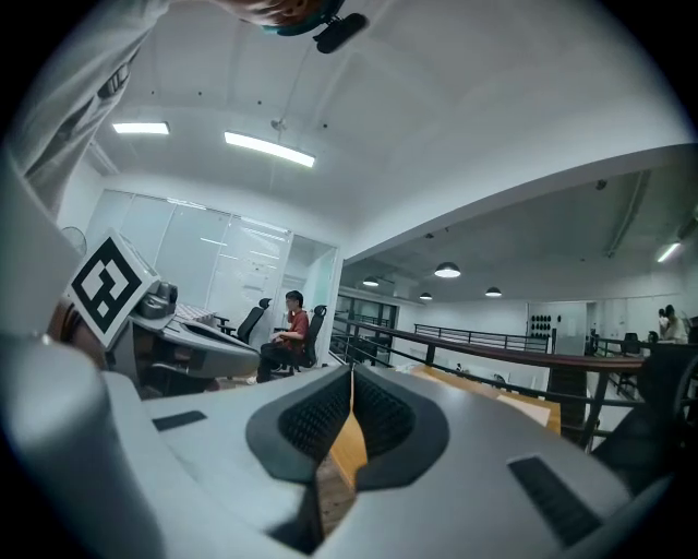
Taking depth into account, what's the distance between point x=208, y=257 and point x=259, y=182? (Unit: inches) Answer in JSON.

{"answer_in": 62.0}

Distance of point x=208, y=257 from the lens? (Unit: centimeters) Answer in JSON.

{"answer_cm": 217.0}

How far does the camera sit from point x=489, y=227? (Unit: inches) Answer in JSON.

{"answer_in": 104.9}

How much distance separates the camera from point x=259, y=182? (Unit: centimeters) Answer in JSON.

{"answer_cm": 249.4}

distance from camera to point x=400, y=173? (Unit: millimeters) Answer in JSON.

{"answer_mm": 2099}

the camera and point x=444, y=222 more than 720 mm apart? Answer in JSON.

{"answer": true}

